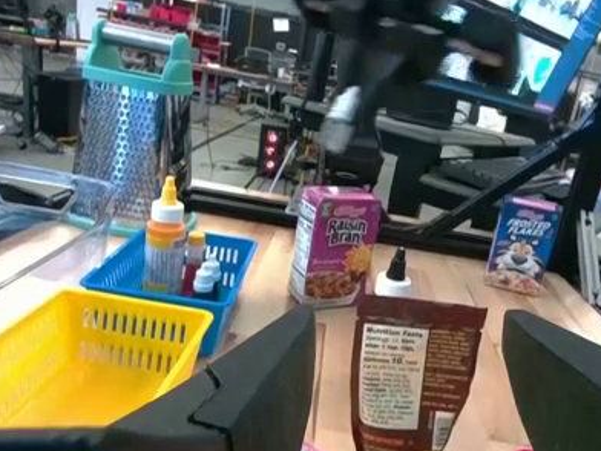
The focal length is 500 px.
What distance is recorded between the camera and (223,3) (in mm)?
3595

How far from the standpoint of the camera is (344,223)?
0.540 m

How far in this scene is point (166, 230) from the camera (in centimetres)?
46.9

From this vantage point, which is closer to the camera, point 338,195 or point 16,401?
point 16,401

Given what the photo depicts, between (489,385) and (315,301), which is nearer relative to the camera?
(489,385)

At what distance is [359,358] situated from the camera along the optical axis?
0.951 feet

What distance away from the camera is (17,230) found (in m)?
0.571

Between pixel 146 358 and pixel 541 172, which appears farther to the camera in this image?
pixel 541 172

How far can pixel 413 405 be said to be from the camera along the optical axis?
0.292 metres

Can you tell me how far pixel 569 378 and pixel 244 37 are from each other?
3861 mm

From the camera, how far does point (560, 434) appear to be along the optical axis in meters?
0.076

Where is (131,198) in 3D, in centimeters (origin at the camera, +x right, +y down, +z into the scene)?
(-21.1, -3.3, 66.2)

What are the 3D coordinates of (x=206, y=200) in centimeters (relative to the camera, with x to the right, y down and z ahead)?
(-14.2, -3.8, 79.2)

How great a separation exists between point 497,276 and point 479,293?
0.079 metres

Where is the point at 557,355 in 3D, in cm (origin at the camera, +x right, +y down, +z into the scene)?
(4.2, 2.1, 7.7)

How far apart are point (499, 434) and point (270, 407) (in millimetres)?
380

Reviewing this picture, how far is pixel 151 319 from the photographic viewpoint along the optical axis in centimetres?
37.1

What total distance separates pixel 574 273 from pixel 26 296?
73.7 cm

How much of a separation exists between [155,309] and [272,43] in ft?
11.702

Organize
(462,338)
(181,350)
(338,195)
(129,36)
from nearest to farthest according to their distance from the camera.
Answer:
(462,338)
(181,350)
(338,195)
(129,36)

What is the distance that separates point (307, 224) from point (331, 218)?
2.7 centimetres

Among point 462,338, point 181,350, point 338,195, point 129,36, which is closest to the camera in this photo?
point 462,338

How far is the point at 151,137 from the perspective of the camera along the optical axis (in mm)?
643
